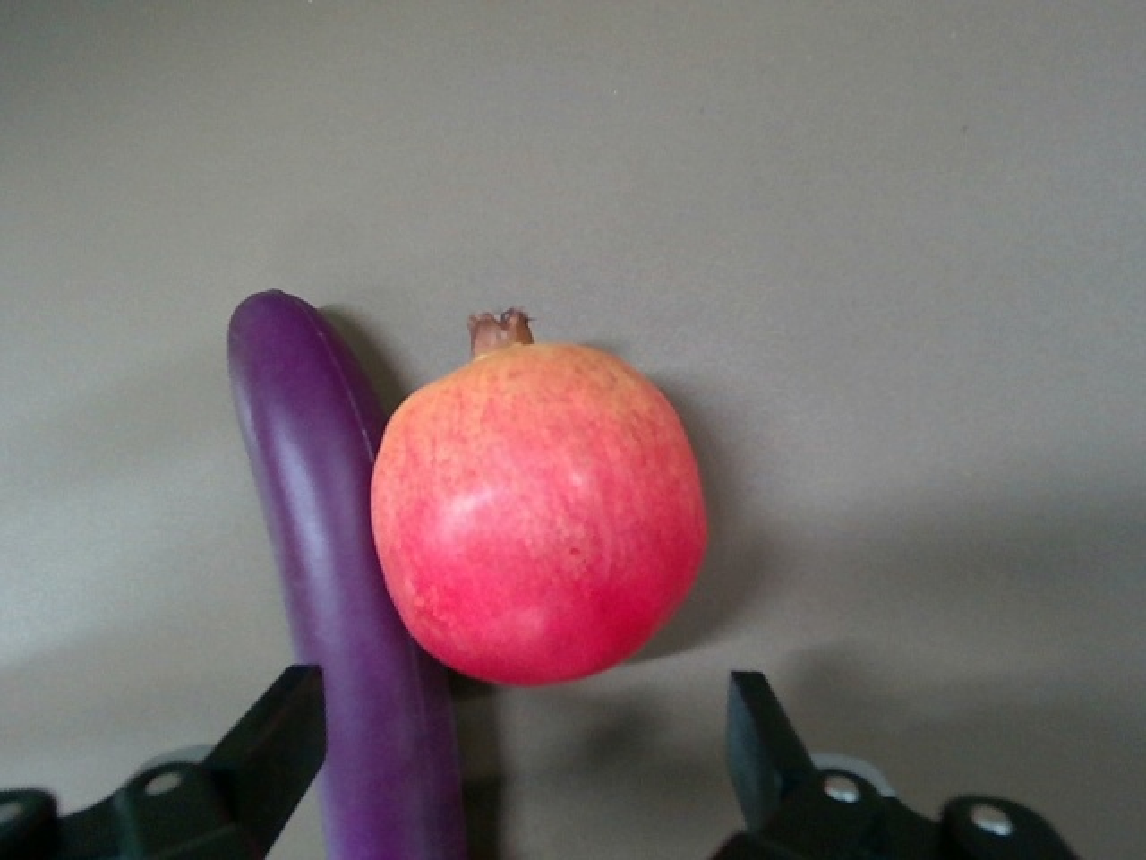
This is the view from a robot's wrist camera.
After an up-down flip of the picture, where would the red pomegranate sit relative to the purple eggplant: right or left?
right
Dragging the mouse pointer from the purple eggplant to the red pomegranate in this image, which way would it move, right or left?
right
